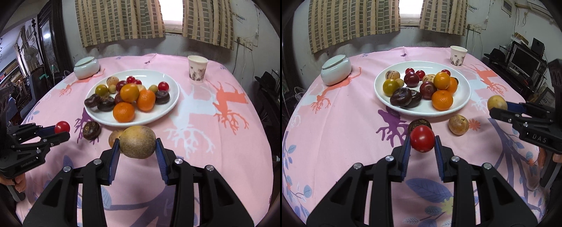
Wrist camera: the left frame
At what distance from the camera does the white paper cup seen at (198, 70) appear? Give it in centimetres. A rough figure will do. 28 cm.
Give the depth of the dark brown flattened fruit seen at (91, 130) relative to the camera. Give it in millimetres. 206 mm.
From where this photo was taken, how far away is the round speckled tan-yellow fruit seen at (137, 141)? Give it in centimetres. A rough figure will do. 10 cm.
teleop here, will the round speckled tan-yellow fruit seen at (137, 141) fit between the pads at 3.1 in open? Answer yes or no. Yes.
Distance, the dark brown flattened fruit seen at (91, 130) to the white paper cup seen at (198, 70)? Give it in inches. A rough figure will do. 14 in.
